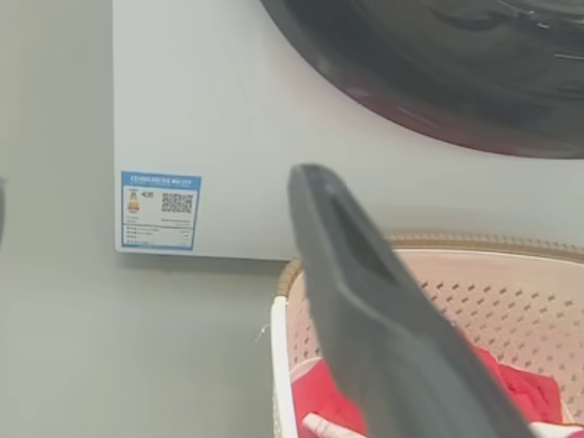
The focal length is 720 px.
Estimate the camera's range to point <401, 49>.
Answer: That's 46.2 centimeters.
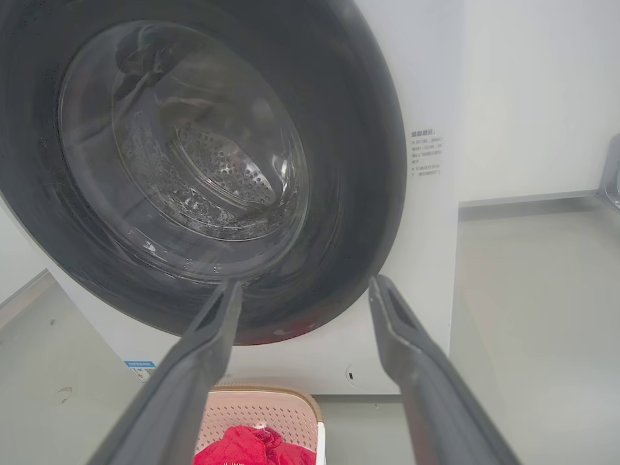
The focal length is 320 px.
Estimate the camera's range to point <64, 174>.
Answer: That's 34.3 centimeters.
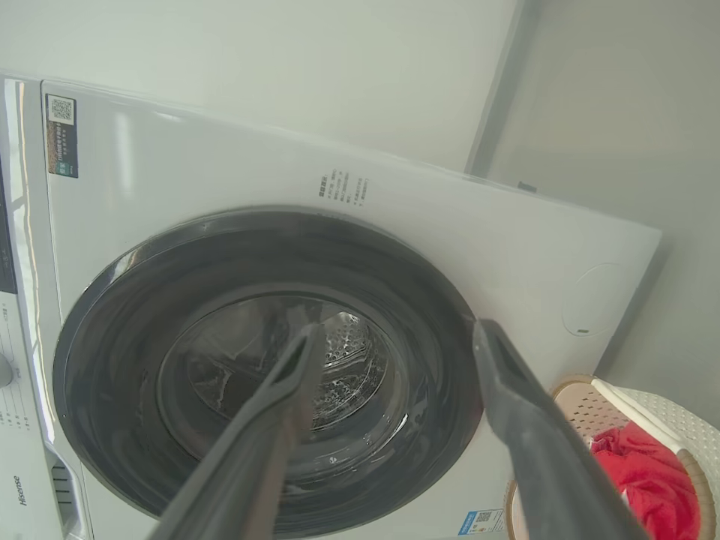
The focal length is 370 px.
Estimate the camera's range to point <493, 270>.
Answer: That's 40.0 centimeters.
